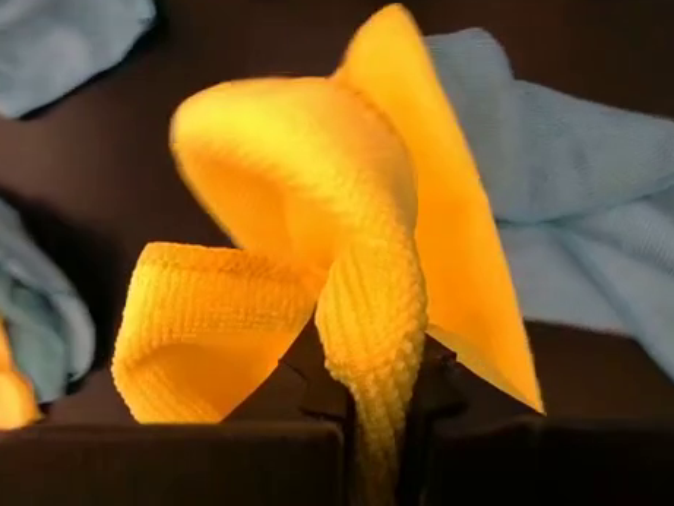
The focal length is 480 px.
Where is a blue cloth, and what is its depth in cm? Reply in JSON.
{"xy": [630, 198], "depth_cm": 22.6}
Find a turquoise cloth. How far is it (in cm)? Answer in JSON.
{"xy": [35, 303], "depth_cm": 36.7}
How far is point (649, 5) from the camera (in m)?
0.24
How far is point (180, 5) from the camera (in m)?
0.35
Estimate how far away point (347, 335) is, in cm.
7.7
